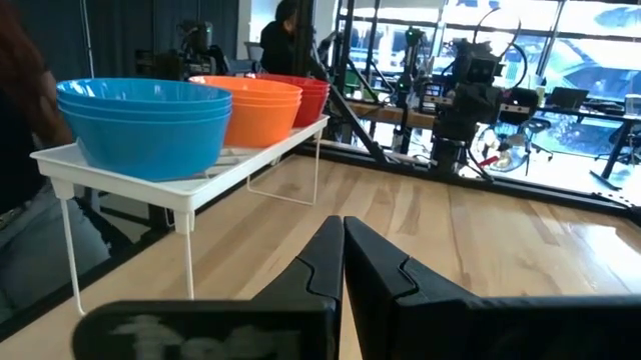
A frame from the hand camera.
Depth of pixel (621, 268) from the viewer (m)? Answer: 0.468 meters
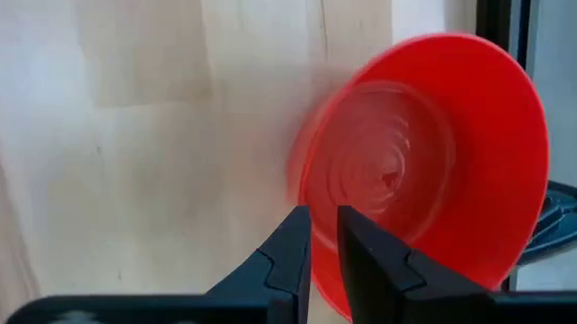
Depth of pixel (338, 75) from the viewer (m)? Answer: 0.158 meters
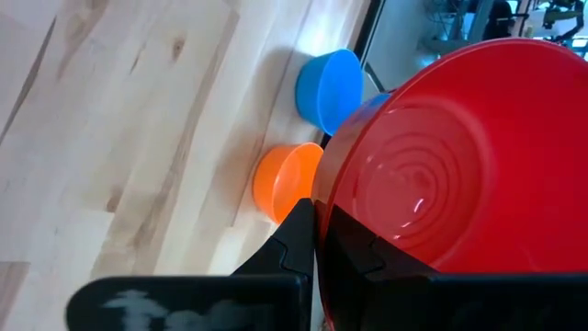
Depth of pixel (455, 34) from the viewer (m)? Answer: 3.276 meters
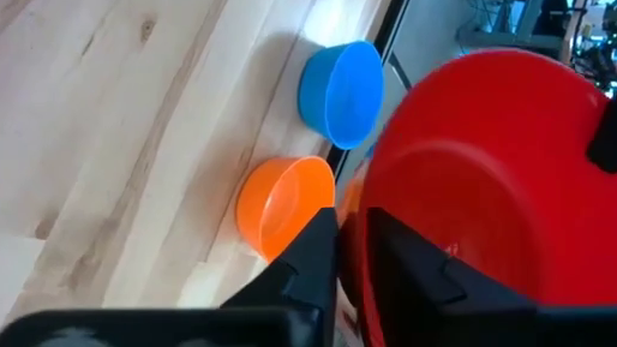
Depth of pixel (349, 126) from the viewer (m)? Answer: 0.463 meters
